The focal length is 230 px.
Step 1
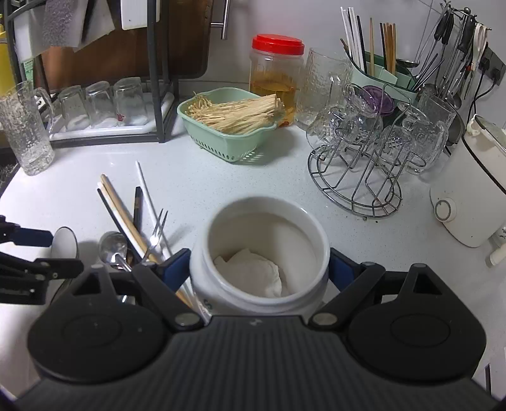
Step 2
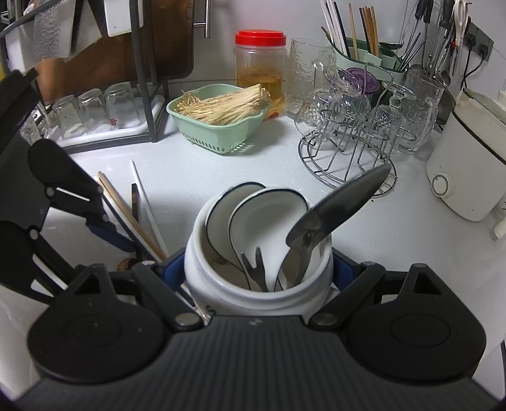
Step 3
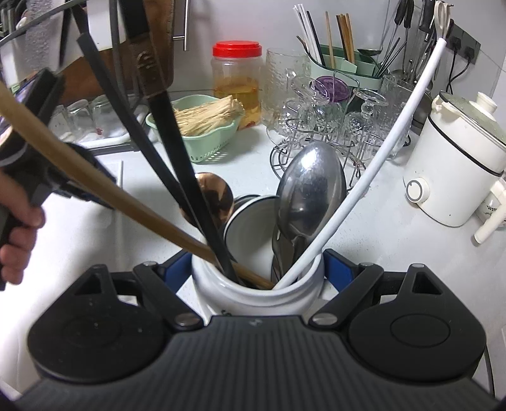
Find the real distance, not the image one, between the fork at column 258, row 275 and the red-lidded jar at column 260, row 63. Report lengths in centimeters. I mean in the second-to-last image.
36.1
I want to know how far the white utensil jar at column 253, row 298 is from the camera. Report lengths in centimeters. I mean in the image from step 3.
9.4
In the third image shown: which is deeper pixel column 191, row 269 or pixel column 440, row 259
pixel column 440, row 259
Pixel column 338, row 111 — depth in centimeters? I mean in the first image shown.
30.3
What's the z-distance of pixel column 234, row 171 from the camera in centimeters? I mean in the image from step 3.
35.1
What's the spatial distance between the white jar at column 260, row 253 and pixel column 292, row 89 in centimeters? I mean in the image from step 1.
32.5
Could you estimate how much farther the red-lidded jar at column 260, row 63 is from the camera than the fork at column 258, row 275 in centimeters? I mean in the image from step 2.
25.0
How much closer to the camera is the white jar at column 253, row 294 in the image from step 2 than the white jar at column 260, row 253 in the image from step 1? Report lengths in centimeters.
6.2
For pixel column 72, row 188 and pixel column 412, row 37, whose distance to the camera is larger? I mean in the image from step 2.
pixel column 412, row 37
